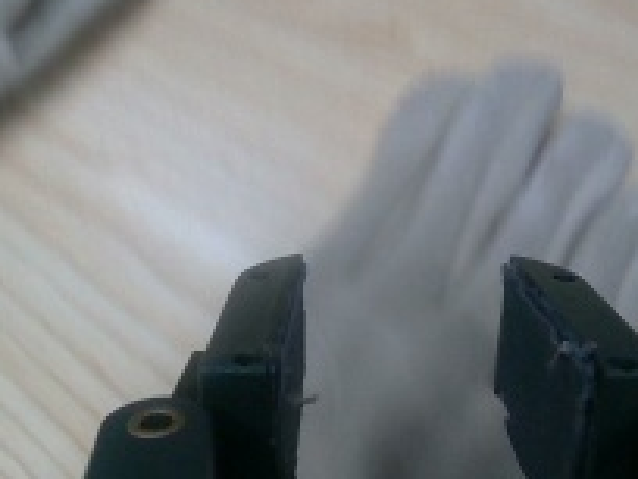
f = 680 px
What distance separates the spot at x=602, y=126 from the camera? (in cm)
20.4 cm
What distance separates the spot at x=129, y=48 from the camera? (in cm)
22.4 cm
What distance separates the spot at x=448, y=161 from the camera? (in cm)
19.6 cm
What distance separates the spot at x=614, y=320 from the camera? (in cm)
8.1 cm
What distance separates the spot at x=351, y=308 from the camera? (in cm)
17.3 cm
